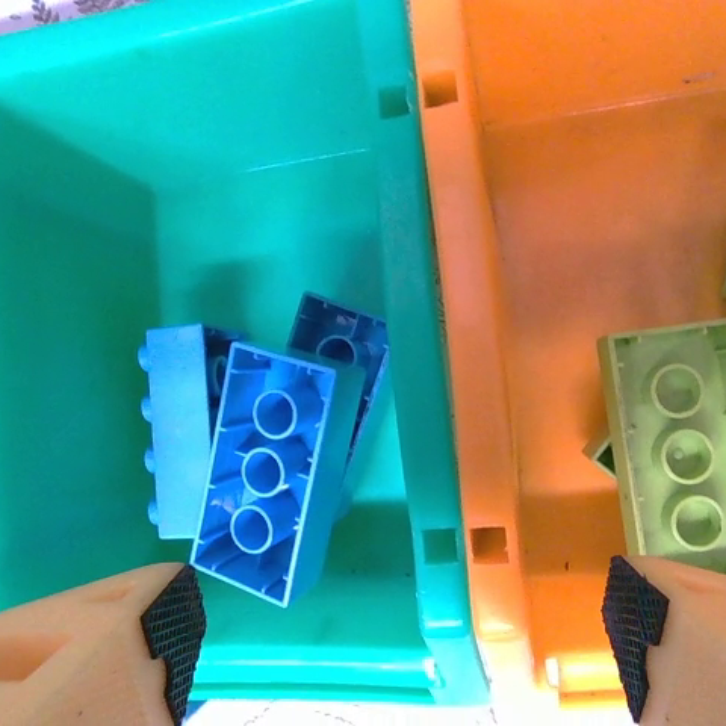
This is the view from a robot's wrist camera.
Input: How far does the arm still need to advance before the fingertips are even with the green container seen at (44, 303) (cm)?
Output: Roughly 7.9 cm.
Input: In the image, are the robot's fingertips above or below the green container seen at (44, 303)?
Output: Below.
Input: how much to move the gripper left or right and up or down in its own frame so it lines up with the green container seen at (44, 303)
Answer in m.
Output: Left by 0.094 m; up by 0.020 m.
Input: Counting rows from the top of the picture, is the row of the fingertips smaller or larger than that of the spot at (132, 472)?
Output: Larger.
